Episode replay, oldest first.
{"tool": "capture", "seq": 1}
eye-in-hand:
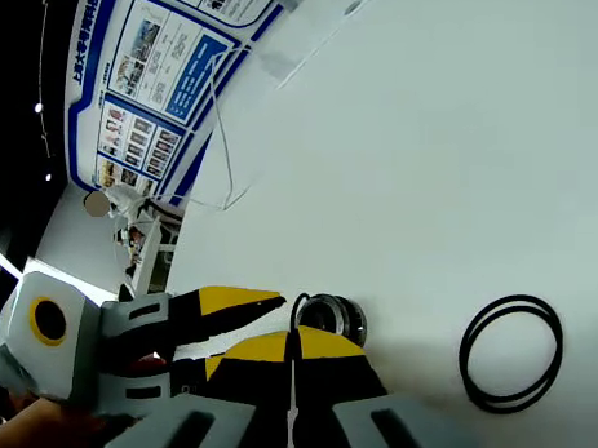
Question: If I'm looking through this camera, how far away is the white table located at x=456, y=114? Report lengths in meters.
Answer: 0.134 m

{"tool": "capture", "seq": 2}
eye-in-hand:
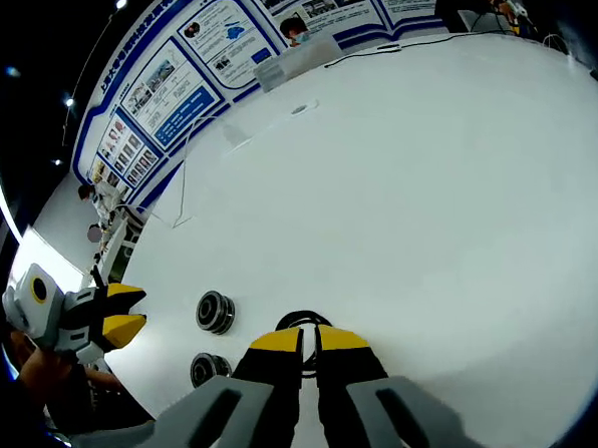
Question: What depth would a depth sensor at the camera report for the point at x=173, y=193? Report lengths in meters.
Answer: 0.644 m

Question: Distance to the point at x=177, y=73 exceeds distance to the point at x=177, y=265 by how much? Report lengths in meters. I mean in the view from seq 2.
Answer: 1.227 m

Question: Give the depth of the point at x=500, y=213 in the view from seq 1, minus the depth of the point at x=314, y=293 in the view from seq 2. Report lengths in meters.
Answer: -0.058 m

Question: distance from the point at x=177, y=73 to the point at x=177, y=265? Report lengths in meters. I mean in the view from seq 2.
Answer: 2.335 m

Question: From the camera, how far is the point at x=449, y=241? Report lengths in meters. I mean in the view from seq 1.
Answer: 0.119 m

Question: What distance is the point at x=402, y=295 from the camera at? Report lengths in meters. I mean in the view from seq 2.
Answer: 0.120 m

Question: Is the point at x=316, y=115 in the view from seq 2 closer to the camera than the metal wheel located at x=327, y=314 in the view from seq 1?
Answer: no

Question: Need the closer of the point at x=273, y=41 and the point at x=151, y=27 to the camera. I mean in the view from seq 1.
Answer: the point at x=273, y=41

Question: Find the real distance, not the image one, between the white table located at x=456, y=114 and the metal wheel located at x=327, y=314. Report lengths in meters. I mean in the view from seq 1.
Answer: 0.138 m

